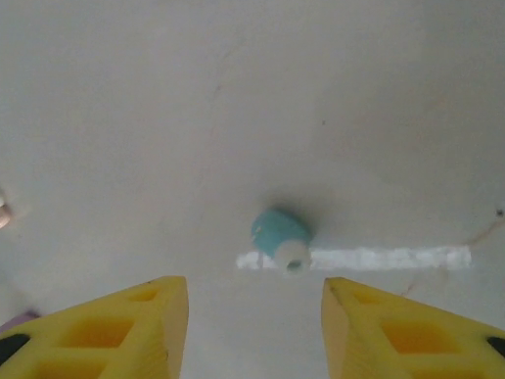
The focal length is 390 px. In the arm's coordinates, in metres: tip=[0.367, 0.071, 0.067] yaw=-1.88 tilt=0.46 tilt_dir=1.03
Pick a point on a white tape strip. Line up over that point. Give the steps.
White tape strip: pixel (378, 259)
Where the gripper would land: (314, 210)
Gap right in the picture ≈ 0.023 m
Gap up in the picture ≈ -0.014 m
Picture right, in the arm's axes = (cos(yaw), sin(yaw)) = (cos(-1.88), sin(-1.88)) = (-0.304, -0.953)
Picture up, in the arm's axes = (-sin(yaw), cos(yaw)) = (0.953, -0.304)
Move = gap right · picture right + gap up · picture up = 0.023 · (-0.304, -0.953) + (-0.014) · (0.953, -0.304) = (-0.020, -0.018) m
Goal = tip + move = (0.367, 0.071) + (-0.020, -0.018) = (0.347, 0.053) m
Length of the move = √((-0.020)² + (-0.018)²) = 0.027 m
Lined up already (within 0.02 m)? 0.027 ≥ 0.02, so no
